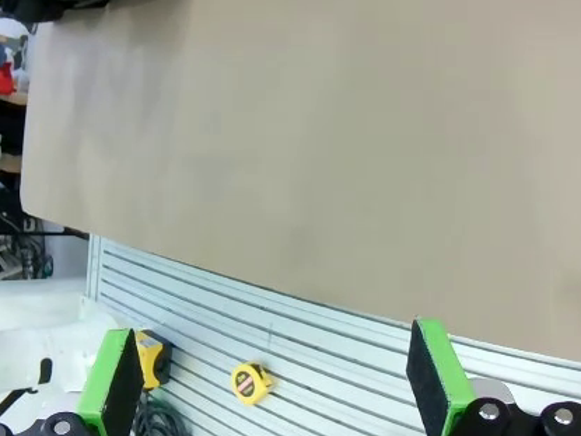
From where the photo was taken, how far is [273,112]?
0.53 meters

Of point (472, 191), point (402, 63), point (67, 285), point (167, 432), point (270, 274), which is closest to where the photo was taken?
point (472, 191)

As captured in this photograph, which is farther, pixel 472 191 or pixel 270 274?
pixel 270 274

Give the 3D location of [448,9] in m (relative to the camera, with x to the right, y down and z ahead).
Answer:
(0.141, -0.181, 0.407)

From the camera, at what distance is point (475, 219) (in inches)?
15.77

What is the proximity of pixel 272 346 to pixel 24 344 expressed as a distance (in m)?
0.45

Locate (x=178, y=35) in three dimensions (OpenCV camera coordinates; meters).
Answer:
(-0.147, -0.241, 0.633)

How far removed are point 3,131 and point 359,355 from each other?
1662 mm

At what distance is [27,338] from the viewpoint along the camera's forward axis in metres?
0.81

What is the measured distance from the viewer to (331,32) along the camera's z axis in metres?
0.48

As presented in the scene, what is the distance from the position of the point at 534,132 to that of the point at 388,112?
135 mm

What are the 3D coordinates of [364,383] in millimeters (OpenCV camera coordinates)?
(96, 211, 624)

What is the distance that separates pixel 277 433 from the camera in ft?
2.34

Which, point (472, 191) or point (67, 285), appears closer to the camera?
point (472, 191)

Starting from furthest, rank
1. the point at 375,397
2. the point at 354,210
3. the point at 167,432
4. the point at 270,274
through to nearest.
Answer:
1. the point at 167,432
2. the point at 375,397
3. the point at 270,274
4. the point at 354,210

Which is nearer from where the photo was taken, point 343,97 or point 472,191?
point 472,191

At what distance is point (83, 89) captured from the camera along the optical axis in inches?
31.14

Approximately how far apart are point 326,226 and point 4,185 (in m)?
3.04

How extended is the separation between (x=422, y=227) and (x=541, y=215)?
0.346 feet

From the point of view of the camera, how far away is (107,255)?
993 mm

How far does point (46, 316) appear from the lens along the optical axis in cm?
187.2

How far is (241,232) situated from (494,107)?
0.992 ft

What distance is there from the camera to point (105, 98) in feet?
2.45
